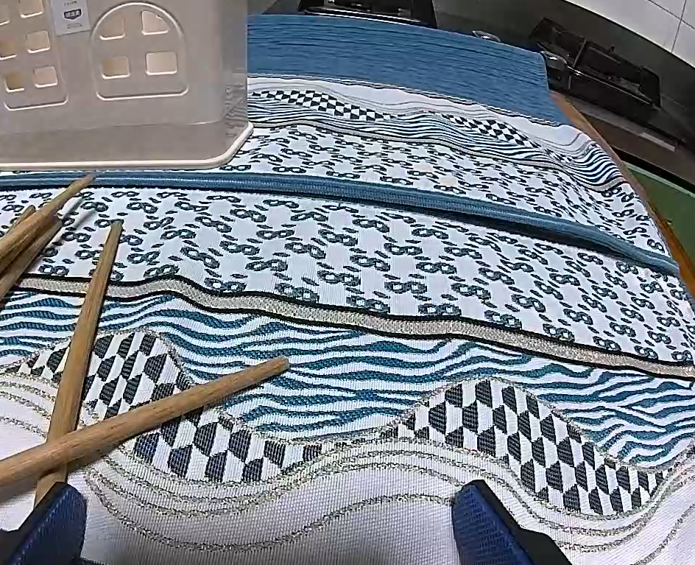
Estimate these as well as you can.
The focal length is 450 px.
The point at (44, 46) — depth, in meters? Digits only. 0.155
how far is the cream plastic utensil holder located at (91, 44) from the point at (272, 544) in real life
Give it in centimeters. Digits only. 20.6
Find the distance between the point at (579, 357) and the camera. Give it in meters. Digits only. 0.156
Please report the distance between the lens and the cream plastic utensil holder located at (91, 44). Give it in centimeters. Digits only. 15.9
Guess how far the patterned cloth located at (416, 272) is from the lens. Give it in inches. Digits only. 6.8
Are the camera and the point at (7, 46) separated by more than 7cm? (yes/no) Yes.
